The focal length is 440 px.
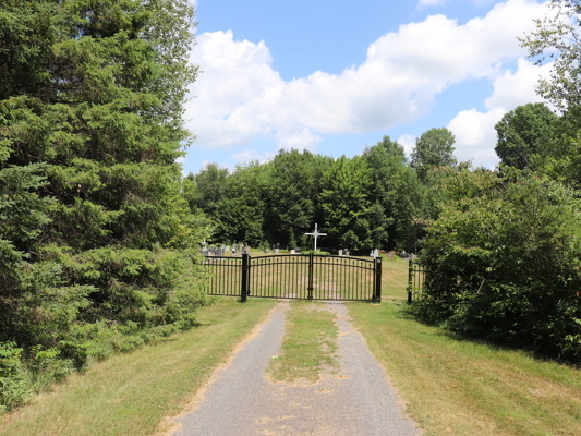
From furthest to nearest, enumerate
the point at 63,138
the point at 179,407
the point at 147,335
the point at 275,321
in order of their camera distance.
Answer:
the point at 275,321 → the point at 147,335 → the point at 63,138 → the point at 179,407

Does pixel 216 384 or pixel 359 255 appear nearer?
pixel 216 384

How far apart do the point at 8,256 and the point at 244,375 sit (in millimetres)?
3344

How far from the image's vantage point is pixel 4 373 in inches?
207

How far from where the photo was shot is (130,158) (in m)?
8.76

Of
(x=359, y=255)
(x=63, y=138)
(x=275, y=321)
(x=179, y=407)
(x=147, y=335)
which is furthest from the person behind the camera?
(x=359, y=255)

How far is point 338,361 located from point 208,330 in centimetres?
401

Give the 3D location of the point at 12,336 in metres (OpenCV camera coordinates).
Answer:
(-3.74, 1.59, 5.88)

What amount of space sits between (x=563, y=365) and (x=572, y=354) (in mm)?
454

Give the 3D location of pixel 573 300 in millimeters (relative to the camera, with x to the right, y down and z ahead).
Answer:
(4686, 1360, 7166)

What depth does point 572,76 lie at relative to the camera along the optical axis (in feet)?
60.2

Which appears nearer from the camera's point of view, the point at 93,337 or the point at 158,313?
the point at 93,337

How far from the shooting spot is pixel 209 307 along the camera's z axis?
13.5m

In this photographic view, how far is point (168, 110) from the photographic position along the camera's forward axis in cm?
1792

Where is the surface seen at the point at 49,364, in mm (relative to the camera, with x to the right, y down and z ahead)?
(-3321, 2021, 6021)

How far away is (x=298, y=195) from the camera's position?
57745 millimetres

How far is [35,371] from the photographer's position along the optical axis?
5925mm

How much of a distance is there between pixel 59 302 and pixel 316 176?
55.0 meters

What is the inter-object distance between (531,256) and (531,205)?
0.90 m

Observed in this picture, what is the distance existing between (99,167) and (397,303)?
10.6m

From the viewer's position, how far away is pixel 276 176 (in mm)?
60982

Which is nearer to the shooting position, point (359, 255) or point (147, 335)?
point (147, 335)

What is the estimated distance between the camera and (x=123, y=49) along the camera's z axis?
831 centimetres
